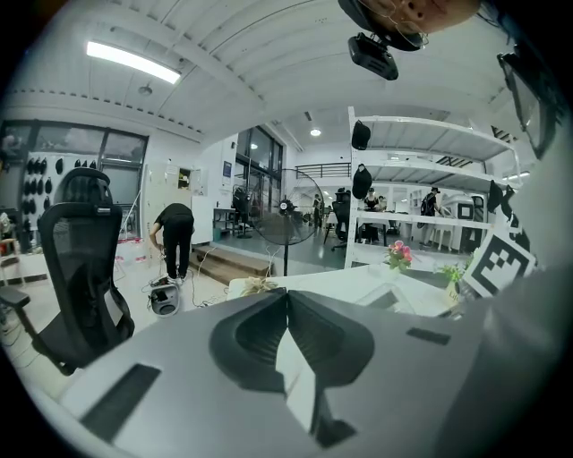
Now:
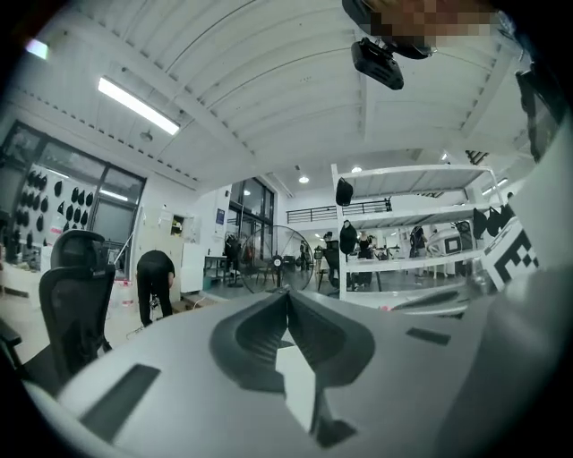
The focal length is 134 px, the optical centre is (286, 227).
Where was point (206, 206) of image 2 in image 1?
[212, 158]
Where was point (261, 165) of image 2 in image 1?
[271, 111]
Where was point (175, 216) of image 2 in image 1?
[181, 170]
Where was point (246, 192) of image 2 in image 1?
[253, 146]
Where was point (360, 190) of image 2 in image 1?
[377, 140]
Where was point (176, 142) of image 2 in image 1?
[178, 93]
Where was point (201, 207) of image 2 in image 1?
[207, 159]
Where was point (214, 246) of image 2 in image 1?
[222, 199]
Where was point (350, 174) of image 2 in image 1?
[368, 118]
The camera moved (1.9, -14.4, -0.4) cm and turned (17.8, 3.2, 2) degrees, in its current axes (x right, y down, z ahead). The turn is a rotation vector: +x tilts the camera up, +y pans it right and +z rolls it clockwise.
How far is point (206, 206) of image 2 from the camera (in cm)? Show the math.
Same point in image 1: (212, 158)
Lens distortion: too large to triangulate
Depth by eye ≈ 329.1 cm
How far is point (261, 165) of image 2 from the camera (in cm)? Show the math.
Same point in image 1: (271, 111)
Lens distortion: too large to triangulate
Depth by eye ≈ 222.4 cm
